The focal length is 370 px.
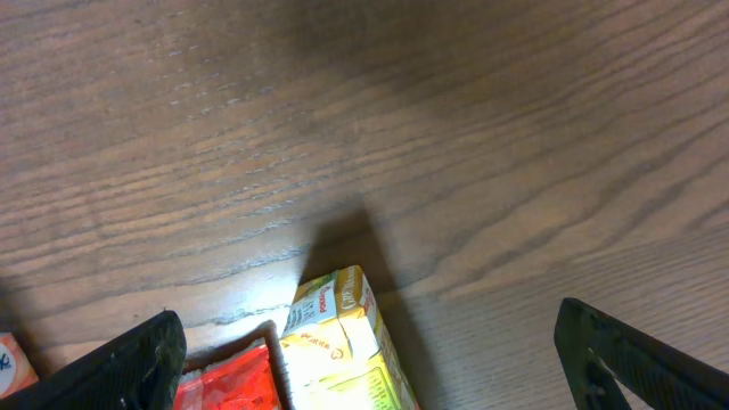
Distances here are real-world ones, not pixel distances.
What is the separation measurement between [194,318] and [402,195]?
0.134 meters

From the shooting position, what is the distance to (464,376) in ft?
0.709

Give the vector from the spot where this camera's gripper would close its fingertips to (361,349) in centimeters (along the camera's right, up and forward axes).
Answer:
(0.0, -2.5, 5.6)

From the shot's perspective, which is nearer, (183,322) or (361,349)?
(361,349)

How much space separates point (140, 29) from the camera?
0.594ft

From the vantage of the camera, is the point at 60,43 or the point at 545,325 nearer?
the point at 60,43

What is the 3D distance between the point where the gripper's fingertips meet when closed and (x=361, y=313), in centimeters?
5.6

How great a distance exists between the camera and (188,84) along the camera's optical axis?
18.6cm

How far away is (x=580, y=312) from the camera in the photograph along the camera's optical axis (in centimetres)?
8.5

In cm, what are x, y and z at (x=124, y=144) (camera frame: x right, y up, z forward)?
(-12.2, 3.1, 18.9)

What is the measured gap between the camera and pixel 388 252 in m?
0.203

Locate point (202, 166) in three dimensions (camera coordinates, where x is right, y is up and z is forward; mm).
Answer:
(-83, 19, 192)

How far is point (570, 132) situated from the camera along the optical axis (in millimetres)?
197

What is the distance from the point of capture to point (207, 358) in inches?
8.19

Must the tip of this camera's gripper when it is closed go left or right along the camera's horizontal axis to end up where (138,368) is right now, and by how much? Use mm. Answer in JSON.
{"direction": "left", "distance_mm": 46}

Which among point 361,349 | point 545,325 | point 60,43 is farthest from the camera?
point 545,325

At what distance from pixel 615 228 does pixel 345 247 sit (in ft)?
0.499

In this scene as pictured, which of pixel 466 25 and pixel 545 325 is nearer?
pixel 466 25

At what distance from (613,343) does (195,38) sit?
0.205 meters

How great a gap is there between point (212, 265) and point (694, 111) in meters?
0.274

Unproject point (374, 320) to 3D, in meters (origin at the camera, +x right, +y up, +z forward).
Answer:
(0.006, -0.052, 0.163)

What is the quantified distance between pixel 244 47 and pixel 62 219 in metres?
0.132

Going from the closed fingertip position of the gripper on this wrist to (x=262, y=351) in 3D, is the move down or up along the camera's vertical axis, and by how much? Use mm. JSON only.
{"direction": "down", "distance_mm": 43}

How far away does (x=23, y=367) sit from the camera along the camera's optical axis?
0.644 ft

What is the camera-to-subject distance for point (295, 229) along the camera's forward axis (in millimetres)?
199

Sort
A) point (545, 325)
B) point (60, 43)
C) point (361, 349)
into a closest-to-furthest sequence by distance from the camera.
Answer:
point (361, 349) < point (60, 43) < point (545, 325)

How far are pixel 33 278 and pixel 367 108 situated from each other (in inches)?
7.92
